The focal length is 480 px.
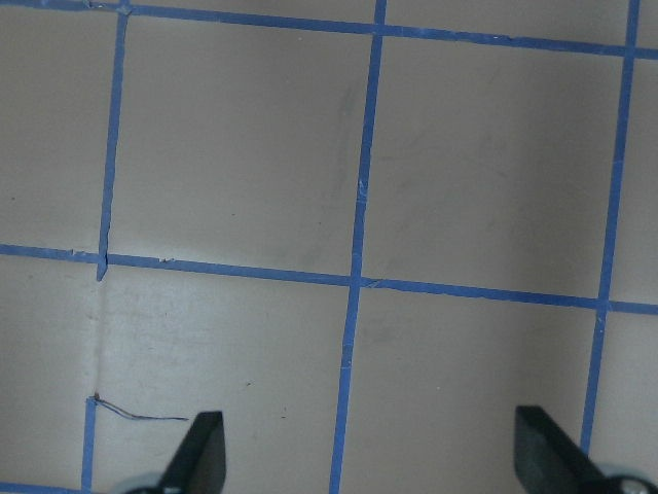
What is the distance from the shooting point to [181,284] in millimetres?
464

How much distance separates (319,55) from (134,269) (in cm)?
27.1

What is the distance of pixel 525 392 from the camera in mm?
463

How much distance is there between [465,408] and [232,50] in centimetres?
40.9

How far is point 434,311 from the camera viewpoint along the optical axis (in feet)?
1.513

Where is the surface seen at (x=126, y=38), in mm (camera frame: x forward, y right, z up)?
(453, -194, 198)

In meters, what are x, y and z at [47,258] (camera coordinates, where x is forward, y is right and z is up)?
(0.466, -0.276, -0.011)

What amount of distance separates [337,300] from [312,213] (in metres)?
0.087

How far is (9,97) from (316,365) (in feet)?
1.291

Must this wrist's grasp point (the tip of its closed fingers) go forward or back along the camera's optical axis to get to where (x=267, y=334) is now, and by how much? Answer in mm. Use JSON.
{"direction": "forward", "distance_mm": 305}

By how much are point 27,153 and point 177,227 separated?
16.2 cm

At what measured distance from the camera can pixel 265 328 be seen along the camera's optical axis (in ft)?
1.526

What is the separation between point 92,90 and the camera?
45.6cm

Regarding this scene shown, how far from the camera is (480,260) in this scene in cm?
45.8

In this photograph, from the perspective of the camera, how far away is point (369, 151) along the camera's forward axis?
45.5cm

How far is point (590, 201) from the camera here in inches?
17.84

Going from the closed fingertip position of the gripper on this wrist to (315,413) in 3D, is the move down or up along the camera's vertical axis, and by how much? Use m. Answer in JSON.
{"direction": "down", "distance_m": 0.105}

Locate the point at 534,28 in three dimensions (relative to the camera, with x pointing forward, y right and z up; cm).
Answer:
(44.6, 19.0, 20.5)

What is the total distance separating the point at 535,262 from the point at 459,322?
92 millimetres

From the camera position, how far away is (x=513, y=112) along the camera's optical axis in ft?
1.477

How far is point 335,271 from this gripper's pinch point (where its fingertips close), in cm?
30.3

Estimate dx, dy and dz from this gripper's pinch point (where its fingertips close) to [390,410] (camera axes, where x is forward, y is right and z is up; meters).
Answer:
(0.307, 0.046, -0.101)

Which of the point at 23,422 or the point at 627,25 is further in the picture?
the point at 23,422
